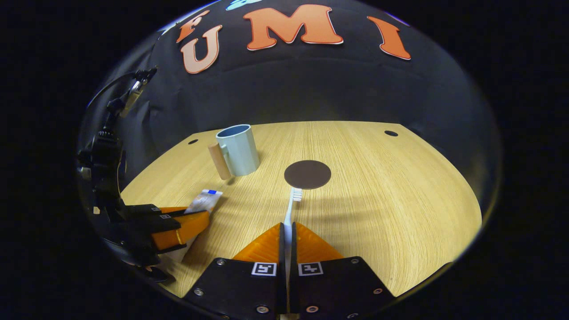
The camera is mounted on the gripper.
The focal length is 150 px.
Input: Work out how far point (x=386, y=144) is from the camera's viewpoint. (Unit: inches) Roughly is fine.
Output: Close to 12 inches.
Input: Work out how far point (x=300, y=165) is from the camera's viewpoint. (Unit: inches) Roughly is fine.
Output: Close to 11 inches.
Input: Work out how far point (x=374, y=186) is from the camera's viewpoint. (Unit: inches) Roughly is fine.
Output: Close to 8 inches.
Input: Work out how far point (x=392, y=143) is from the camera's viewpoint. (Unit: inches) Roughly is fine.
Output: Close to 12 inches.
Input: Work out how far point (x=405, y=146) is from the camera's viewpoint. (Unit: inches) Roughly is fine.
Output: Close to 12 inches.
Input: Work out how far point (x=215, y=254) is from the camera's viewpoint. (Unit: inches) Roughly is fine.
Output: Close to 5 inches.
